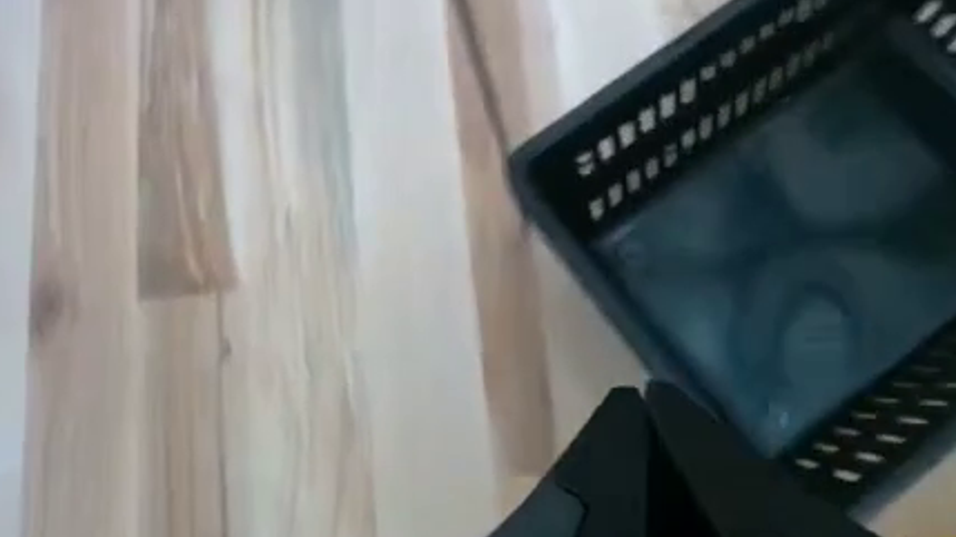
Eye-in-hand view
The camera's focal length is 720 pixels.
In the frame, are the jaws right or left of the black basket located at x=863, y=197? -> left
Would moving the gripper ahead by 8 centimetres carry its fingertips past the black basket located at x=863, y=197? Yes or no? -> no
